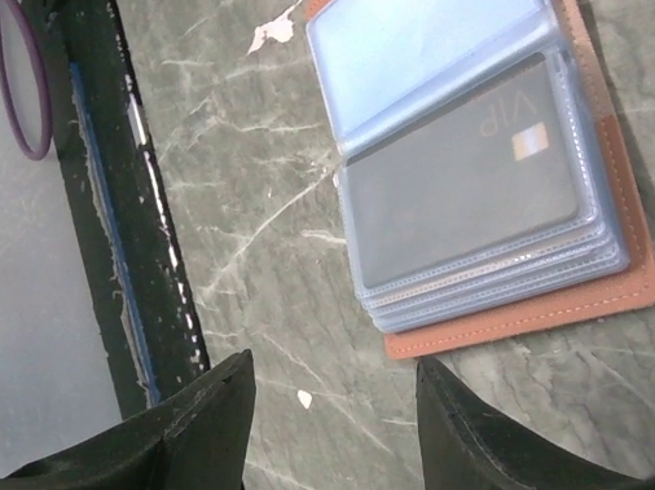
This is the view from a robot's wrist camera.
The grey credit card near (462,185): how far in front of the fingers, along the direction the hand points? It's 6.6 centimetres.
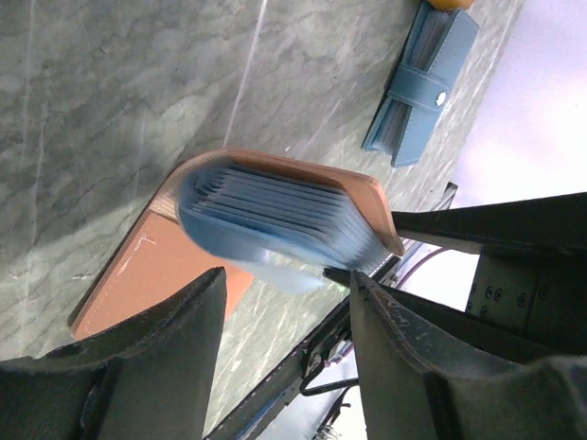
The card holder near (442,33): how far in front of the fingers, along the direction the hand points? It's 17.1 centimetres.
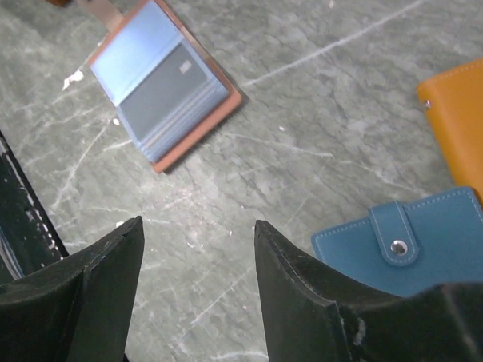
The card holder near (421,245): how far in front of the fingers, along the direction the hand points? It's 3.1 centimetres.
